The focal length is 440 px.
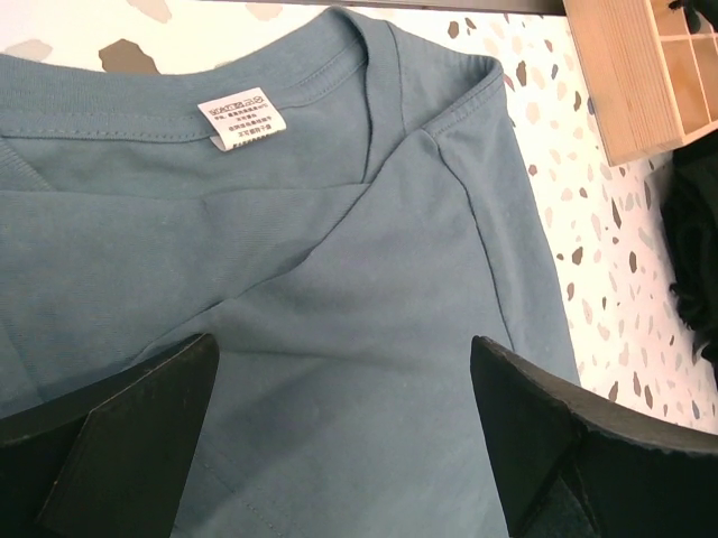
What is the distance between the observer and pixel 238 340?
16.0 cm

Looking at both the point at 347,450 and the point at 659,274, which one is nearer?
the point at 347,450

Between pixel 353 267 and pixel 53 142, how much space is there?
117mm

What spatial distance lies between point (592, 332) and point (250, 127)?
275 mm

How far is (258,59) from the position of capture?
179 millimetres

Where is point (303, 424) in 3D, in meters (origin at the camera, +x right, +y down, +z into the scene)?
(-0.025, 0.060, 0.173)

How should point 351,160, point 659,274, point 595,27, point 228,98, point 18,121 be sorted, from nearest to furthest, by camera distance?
point 18,121 → point 228,98 → point 351,160 → point 595,27 → point 659,274

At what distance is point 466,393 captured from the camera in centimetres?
22.9

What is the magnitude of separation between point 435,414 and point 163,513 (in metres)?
0.137

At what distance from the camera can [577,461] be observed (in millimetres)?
76

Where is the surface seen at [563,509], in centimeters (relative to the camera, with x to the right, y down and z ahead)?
(3.7, 4.4, 8.1)

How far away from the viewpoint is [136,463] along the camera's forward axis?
0.095 m

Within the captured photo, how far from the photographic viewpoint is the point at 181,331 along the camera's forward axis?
0.488ft

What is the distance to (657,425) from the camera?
0.077 metres

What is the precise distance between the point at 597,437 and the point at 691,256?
415mm

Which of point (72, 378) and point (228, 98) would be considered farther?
point (228, 98)

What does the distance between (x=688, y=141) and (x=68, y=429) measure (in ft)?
1.343

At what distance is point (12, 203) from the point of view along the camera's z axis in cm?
12.6

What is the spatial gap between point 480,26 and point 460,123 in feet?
0.265

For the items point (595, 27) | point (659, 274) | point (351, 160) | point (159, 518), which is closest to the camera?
point (159, 518)

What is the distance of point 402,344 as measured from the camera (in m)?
0.207

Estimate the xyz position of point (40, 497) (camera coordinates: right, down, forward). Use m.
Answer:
(-0.051, 0.035, 0.067)
